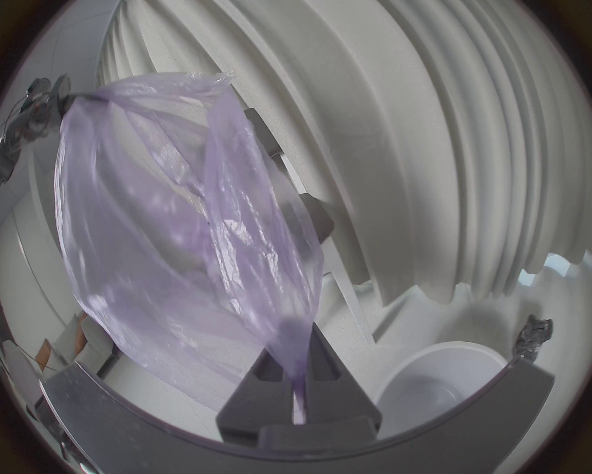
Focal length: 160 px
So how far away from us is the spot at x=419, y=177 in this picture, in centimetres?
27.6 centimetres

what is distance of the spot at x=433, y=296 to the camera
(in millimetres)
391 millimetres

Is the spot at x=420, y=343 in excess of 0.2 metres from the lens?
yes

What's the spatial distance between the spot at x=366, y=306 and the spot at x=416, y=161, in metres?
0.498 metres

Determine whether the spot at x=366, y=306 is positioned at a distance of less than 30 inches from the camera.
yes

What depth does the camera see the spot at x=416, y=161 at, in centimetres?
26.1 centimetres

